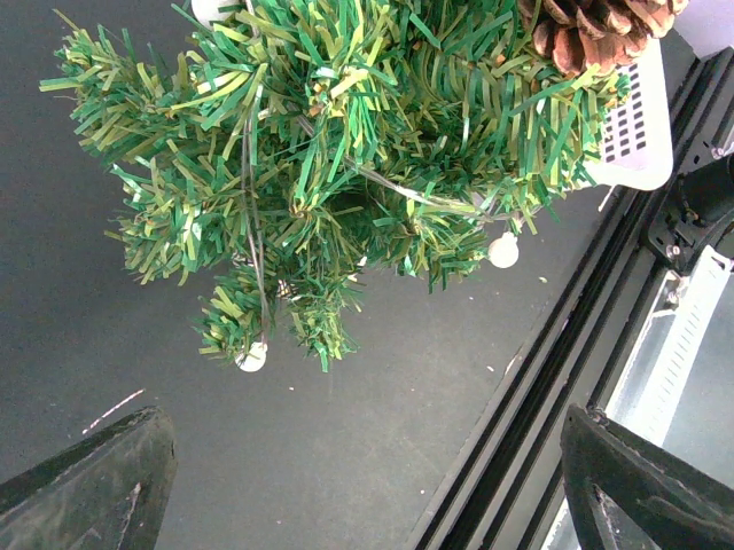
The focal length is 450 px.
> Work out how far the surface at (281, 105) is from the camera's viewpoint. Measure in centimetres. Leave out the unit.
12.3
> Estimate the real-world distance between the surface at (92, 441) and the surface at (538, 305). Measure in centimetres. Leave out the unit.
40.0
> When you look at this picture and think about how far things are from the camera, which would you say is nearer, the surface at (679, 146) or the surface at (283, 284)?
surface at (283, 284)
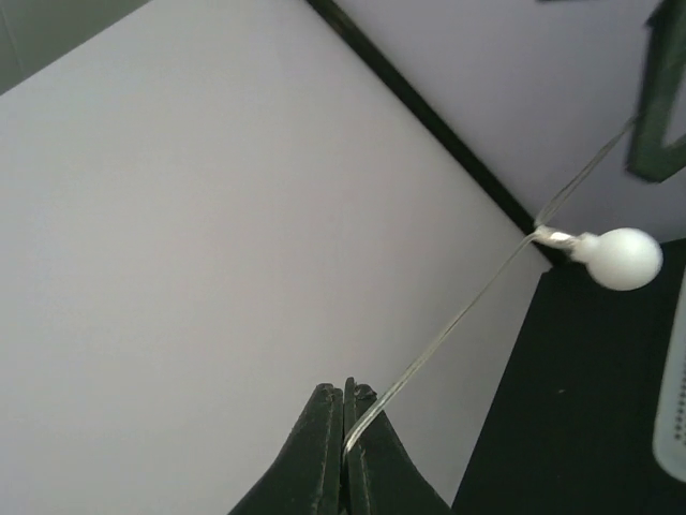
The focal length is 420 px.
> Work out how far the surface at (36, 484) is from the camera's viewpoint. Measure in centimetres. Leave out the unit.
48.2
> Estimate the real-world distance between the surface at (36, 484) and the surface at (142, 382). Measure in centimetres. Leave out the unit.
14.9
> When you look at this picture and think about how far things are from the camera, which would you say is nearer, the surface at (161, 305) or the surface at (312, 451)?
surface at (312, 451)
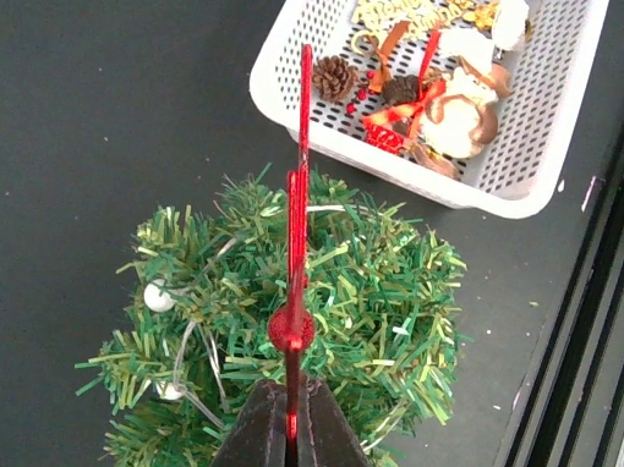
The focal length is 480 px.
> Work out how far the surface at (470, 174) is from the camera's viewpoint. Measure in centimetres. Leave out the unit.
49.5
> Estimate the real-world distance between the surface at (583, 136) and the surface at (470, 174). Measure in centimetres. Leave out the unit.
14.9
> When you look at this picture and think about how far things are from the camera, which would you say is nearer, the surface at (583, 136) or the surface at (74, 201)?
surface at (74, 201)
